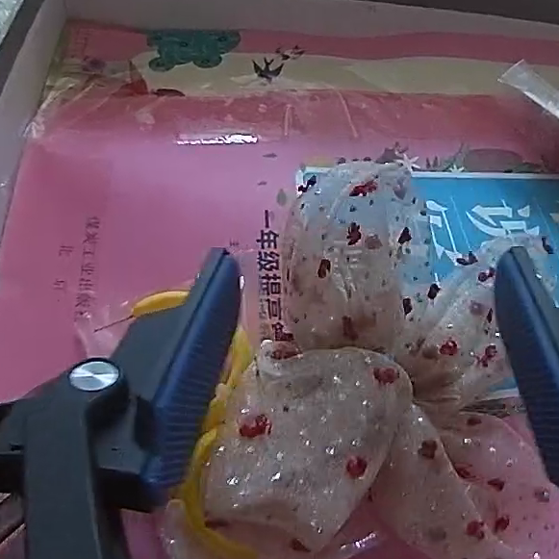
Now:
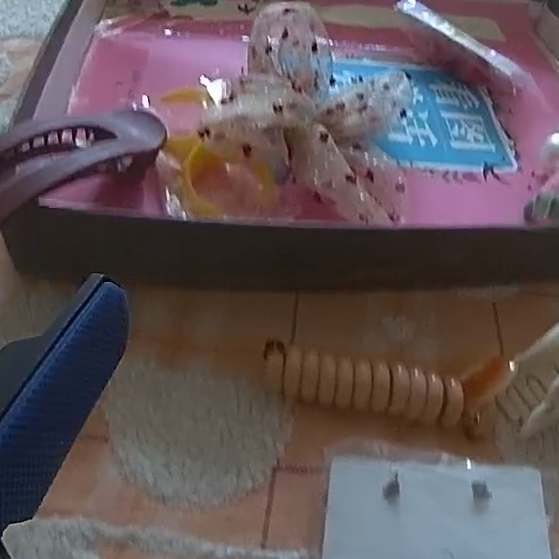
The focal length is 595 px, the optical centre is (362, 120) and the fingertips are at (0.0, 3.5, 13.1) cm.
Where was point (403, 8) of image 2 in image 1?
[510, 77]
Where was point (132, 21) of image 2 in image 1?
[89, 103]
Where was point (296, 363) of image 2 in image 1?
out of view
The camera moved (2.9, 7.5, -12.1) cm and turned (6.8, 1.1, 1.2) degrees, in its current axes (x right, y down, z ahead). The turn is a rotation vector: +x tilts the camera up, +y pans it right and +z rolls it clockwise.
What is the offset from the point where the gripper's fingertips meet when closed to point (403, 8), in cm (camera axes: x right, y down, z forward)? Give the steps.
In image 1: (510, 77)
Lens distortion: small
Corrected for the turn = (510, 77) rotated by (-6.8, -1.1, -1.2) degrees = (497, 145)
Shift in y = 145 - 8 = 137 px
Pixels from centre = 145 - 120 = 25 px
Depth = (focal length × move down - pixels from centre × move ahead) / shift = (595 × 7.5 - 25 × (-12.1)) / 137 = (4462.5 - (-302.5)) / 137 = 4765 / 137 = 34.8 cm
Right of the camera = (x - centre x) × depth / focal length = (403 - 362) × 34.8 / 595 = 2.4 cm
Down from the camera = (y - centre y) × depth / focal length = (8 - 120) × 34.8 / 595 = -6.6 cm
From the fingertips = (right, down, depth) - fingertips = (2.4, -6.6, 34.8) - (0.0, 3.5, 13.1) = (2.4, -10.1, 21.7) cm
Between the fingers? no
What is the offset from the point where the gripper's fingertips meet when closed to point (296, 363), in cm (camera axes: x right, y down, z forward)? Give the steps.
In image 1: out of view, so can't triangulate
Depth by eye ≈ 16.7 cm
Right of the camera ≈ -2.0 cm
Down from the camera ≈ 7.3 cm
From the fingertips = (right, down, depth) - fingertips = (-2.0, 7.3, 16.7) - (0.0, 3.5, 13.1) = (-2.0, 3.8, 3.6) cm
Between the fingers? no
